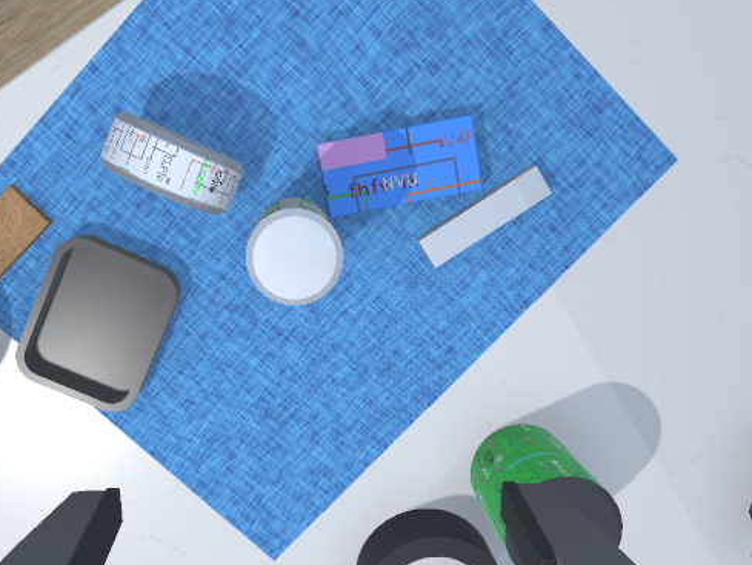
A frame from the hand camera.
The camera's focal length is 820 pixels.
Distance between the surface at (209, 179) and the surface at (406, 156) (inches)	5.4
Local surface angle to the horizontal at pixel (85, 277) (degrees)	0
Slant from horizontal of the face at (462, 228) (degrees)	0
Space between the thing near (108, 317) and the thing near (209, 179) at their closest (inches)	2.1
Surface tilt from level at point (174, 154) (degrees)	6
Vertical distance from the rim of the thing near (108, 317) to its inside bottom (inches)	0.7
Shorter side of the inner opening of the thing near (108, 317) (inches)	3.0
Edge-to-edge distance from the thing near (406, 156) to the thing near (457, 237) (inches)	0.3
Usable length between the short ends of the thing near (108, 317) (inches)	3.8
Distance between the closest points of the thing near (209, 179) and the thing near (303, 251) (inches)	0.8
